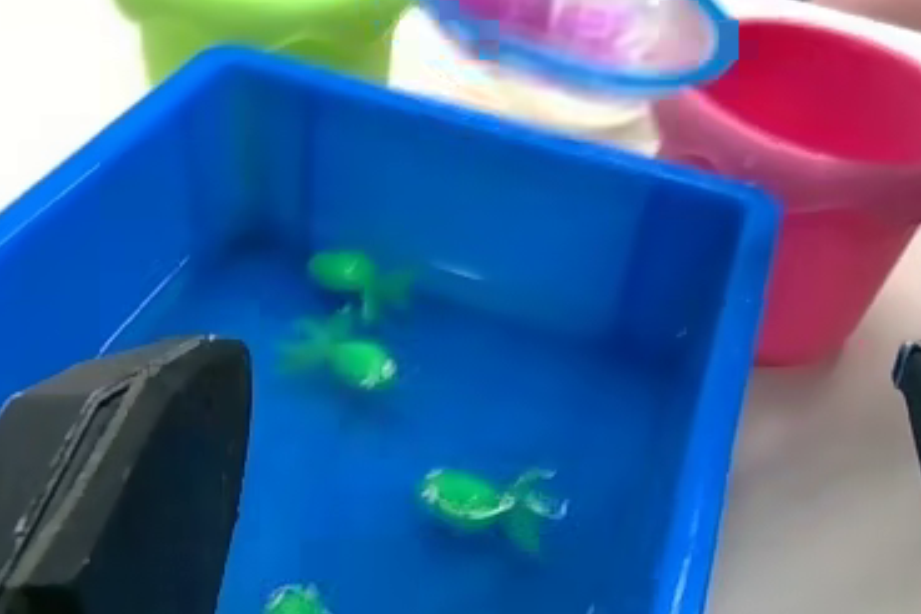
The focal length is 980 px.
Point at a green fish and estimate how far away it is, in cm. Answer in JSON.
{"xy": [462, 500], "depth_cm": 26.0}
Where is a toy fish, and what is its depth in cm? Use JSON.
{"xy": [358, 363], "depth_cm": 29.7}
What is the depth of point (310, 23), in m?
0.299
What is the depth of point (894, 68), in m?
0.328
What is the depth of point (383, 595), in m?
0.240
